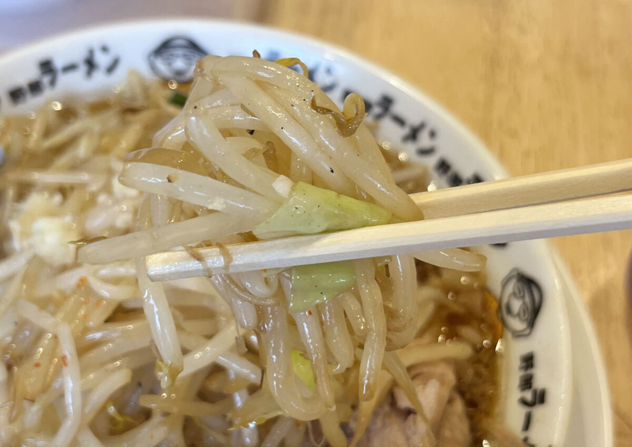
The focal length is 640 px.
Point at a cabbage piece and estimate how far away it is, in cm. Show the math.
Pixel: (319, 213)
Opposite edges: (253, 231), (388, 211)
Apparent span = sqrt((388 - 253)^2 + (231 - 211)^2) = 136 px
True span ≈ 2.8 cm
Depth = focal length * true span / apparent span = 640 * 2.8 / 136 = 13.2 cm
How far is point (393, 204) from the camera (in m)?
0.14
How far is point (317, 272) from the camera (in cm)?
14.0
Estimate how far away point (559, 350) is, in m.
0.18
